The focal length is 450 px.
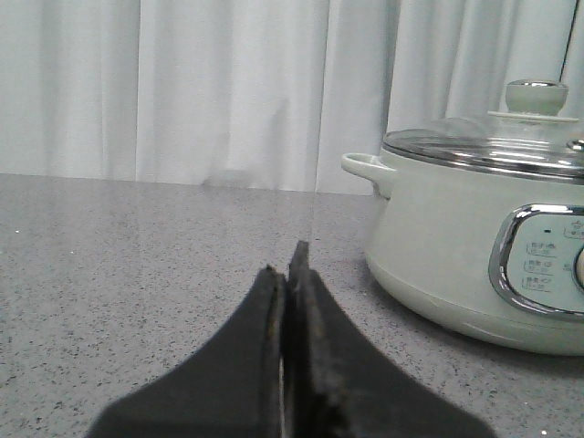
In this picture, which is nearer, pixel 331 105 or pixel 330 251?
pixel 330 251

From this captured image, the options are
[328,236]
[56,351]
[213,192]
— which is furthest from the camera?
[213,192]

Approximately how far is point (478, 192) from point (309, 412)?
267mm

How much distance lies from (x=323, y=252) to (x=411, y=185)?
18.8 centimetres

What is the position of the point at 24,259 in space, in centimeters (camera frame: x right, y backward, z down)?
(-26.0, -43.7, 5.9)

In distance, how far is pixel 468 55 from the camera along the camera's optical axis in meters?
0.744

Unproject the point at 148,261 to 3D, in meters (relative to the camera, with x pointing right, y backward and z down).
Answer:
(-0.145, -0.450, 0.063)

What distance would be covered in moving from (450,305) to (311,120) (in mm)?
500

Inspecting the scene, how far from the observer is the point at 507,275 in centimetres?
29.0

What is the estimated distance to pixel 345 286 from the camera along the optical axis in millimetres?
420

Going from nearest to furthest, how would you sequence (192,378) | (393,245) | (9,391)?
(192,378)
(9,391)
(393,245)

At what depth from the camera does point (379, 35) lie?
0.742m

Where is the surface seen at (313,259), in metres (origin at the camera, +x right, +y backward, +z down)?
(0.022, -0.481, 0.066)

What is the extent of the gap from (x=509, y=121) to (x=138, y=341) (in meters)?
0.329

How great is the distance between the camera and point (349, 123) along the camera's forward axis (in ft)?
2.530

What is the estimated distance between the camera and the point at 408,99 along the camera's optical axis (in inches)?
29.85

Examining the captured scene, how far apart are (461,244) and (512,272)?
0.036 m

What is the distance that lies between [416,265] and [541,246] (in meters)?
0.085

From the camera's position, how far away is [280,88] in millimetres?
756

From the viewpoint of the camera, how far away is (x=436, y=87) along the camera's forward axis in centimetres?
77.2

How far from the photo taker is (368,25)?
28.86 inches

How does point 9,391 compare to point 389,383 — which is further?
point 9,391
